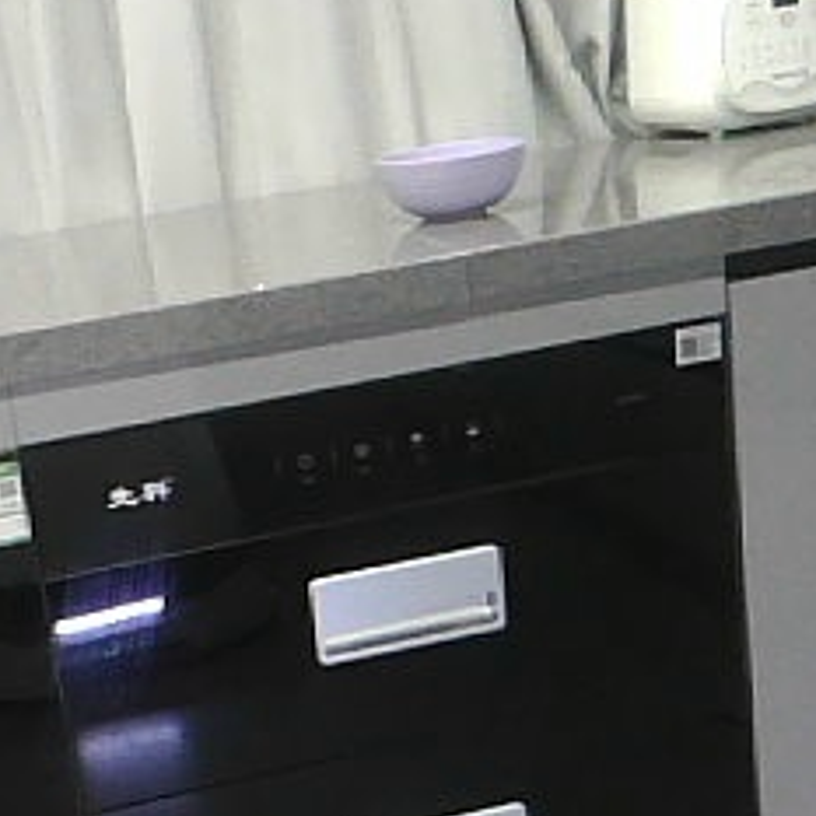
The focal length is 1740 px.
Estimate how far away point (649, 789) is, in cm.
153.1
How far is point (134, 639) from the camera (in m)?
1.389
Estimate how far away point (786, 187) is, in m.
1.427
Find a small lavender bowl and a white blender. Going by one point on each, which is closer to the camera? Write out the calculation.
Small lavender bowl: pixel (446, 180), depth ≈ 149.3 cm
White blender: pixel (733, 5), depth ≈ 178.7 cm
Compare the depths: 149.3 < 178.7
Closer: small lavender bowl
